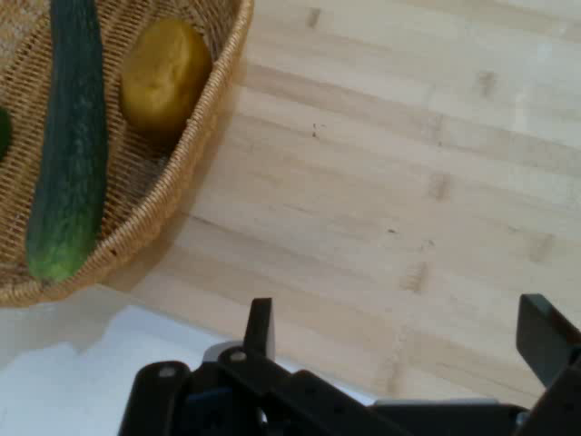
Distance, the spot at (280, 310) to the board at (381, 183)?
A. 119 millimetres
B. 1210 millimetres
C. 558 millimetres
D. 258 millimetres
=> A
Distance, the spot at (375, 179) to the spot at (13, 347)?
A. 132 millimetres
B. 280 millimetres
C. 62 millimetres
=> B
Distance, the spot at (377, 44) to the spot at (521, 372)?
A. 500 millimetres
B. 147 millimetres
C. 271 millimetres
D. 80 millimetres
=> C
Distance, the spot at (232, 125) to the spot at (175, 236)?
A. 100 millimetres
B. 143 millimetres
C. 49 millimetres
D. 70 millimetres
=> A
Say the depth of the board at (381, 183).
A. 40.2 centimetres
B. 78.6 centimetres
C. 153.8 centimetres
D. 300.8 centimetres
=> A
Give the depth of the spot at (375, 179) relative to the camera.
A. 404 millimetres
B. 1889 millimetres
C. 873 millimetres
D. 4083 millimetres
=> A
